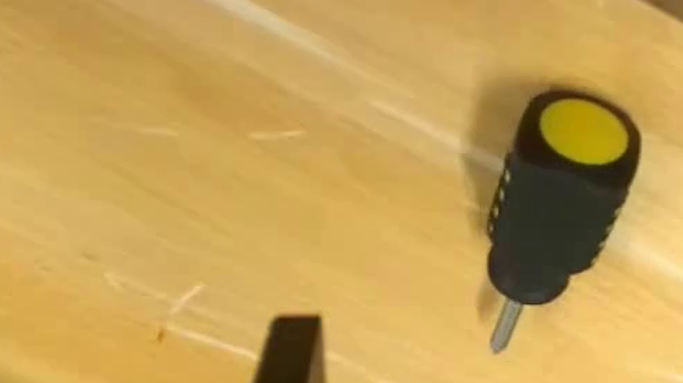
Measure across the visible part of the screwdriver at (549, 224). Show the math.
Actual size ≈ 2.9 cm
Edge pixels: (491, 203), (603, 244)
Size in the image = √((603 − 491)² + (244 − 203)²) = 119 px
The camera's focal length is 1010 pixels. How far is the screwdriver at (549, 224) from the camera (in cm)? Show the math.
Distance from the camera = focal length × actual size ÷ size in the image = 1010 × 2.9 ÷ 119 = 24.6 cm
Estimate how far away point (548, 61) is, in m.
0.244
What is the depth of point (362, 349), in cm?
36.5
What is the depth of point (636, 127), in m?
0.247
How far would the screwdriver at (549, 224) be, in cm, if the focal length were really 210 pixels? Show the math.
Distance from the camera = focal length × actual size ÷ size in the image = 210 × 2.9 ÷ 119 = 5.1 cm
